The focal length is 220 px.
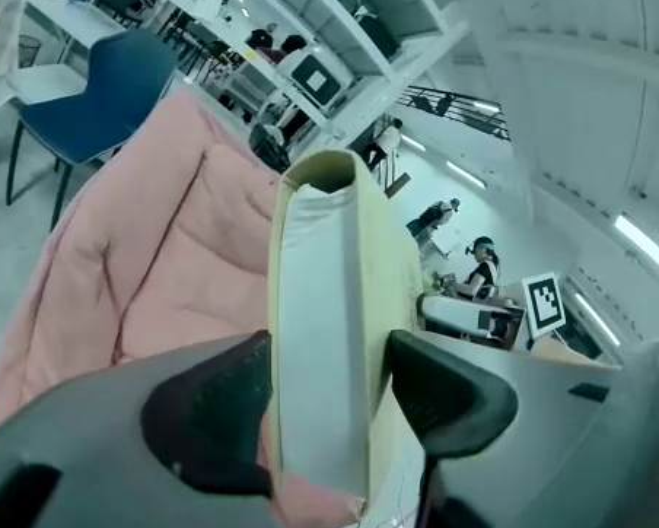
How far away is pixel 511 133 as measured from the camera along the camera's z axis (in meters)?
1.783

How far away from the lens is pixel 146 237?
0.312 meters

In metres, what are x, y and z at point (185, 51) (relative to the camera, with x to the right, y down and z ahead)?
(-1.926, -2.662, 1.739)

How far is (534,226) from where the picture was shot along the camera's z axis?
2828mm

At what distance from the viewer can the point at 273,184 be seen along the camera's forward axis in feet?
1.551

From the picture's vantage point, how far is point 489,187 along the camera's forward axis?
347.4 cm

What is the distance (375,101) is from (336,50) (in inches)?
25.30

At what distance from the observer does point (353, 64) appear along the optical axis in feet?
3.537

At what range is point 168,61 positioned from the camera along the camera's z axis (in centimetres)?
54.4

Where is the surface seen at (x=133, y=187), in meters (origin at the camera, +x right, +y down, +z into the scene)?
(-0.303, -0.104, 0.259)

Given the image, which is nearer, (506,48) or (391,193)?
(506,48)

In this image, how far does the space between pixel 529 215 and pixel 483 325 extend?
4.136 m

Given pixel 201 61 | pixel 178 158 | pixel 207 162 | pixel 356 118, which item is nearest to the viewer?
pixel 178 158

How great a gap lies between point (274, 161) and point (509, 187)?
13.791 feet

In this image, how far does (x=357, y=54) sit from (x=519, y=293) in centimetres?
138.5

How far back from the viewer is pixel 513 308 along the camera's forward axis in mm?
198

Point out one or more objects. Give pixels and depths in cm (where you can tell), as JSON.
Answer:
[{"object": "book", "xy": [325, 320]}, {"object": "quilt", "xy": [152, 255], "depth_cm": 35.0}, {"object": "chair", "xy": [98, 110]}]

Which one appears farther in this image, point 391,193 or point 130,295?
point 391,193
